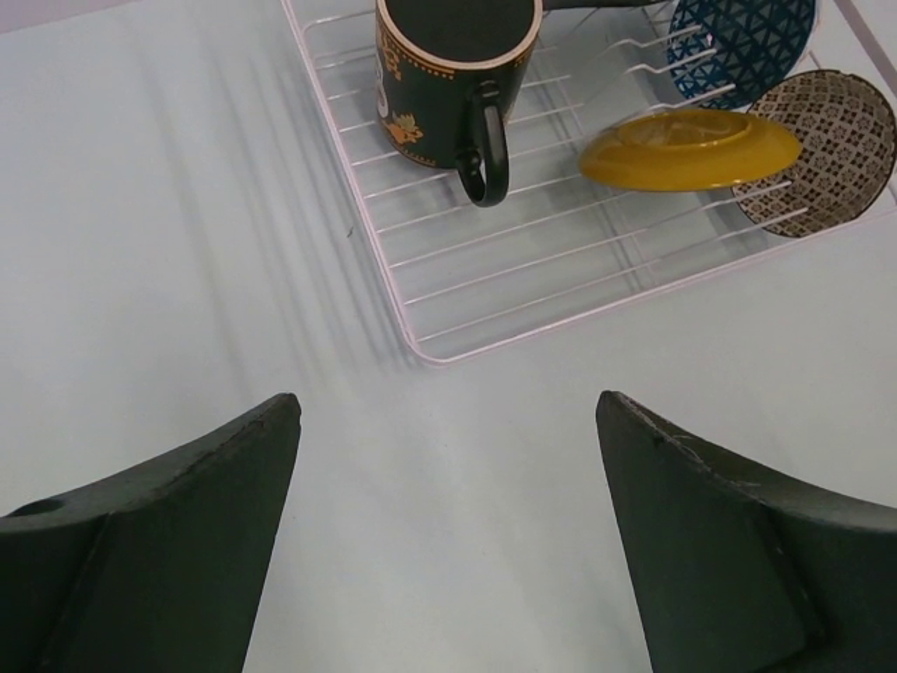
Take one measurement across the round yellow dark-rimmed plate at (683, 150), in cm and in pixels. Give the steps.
Real span ≈ 14.2 cm
Edge pixels: (585, 150), (800, 150)
Apparent span = 800 − 585 = 215 px
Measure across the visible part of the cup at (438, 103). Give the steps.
Real span ≈ 9.7 cm
Edge pixels: (377, 103), (512, 103)
Apparent span = 512 − 377 = 135 px
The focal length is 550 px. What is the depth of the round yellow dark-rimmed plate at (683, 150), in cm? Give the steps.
Depth = focal length × real span ÷ apparent span = 550 × 14.2 ÷ 215 = 36.3 cm
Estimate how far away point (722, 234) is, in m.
0.466
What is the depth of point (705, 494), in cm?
8.4
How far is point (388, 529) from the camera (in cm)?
37.1
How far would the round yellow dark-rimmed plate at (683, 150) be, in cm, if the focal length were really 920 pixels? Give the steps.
Depth = focal length × real span ÷ apparent span = 920 × 14.2 ÷ 215 = 60.8 cm
